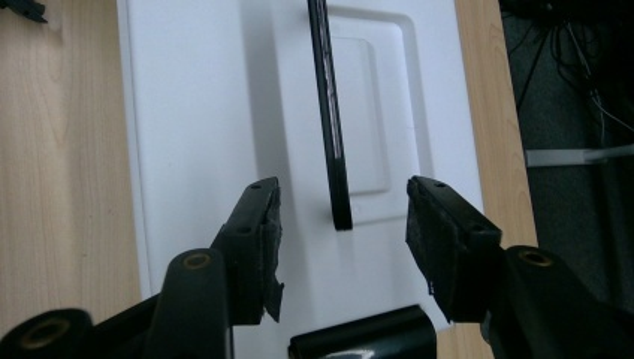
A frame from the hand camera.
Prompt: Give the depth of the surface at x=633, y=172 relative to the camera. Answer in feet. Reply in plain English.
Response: I'd say 4.9 feet.

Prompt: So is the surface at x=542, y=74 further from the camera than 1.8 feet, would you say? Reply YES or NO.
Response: YES

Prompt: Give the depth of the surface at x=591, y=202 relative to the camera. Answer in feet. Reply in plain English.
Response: It's about 4.6 feet away.

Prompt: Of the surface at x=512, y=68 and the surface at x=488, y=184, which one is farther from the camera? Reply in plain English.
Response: It would be the surface at x=512, y=68.

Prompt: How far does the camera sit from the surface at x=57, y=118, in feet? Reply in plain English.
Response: I'd estimate 0.8 feet.

